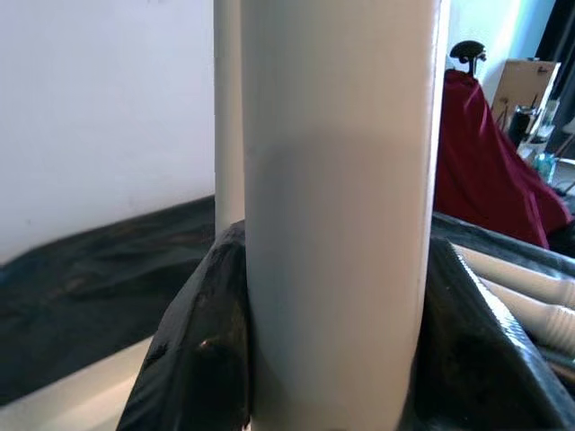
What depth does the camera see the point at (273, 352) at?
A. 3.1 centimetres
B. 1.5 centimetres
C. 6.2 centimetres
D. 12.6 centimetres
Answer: C.
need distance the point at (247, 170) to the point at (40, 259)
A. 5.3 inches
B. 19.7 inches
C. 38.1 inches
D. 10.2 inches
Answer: B.
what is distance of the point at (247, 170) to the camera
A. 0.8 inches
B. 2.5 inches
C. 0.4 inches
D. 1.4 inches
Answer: B.
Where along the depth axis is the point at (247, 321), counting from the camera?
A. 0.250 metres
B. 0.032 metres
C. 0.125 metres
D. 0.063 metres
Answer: D.
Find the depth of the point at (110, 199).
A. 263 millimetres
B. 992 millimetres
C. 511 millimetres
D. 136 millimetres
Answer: C.
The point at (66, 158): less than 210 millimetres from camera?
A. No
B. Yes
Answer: A.
